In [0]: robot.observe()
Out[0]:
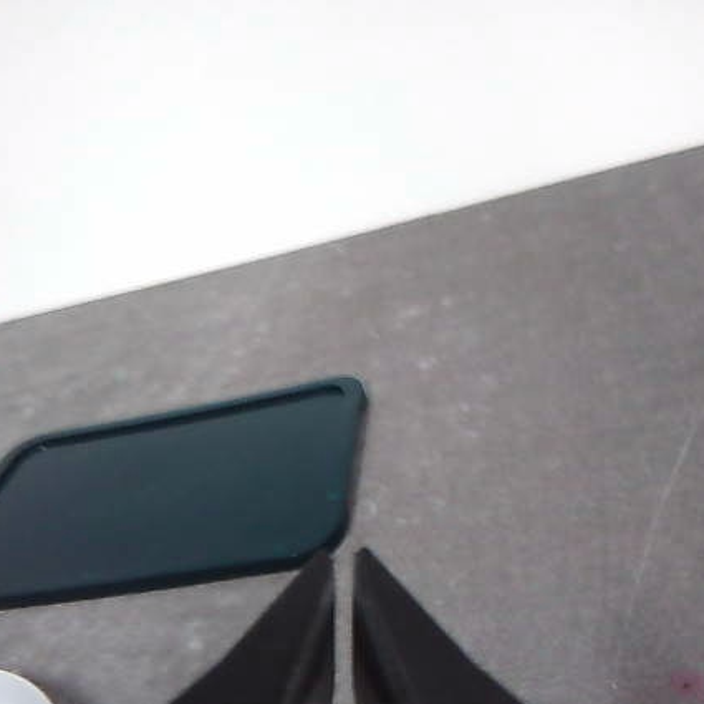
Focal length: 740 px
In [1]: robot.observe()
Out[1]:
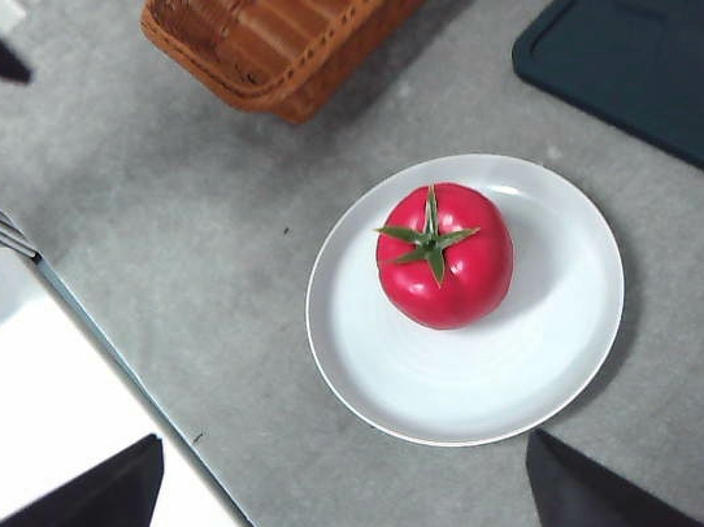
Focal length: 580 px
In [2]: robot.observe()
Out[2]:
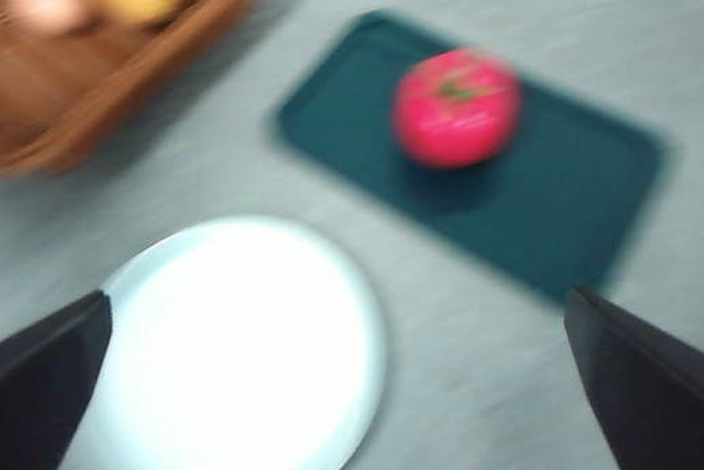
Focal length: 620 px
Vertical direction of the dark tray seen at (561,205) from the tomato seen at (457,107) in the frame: down
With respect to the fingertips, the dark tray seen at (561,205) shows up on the right side of the frame.
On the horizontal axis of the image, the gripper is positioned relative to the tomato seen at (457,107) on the left.
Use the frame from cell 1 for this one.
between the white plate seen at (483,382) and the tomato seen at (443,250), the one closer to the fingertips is the tomato.
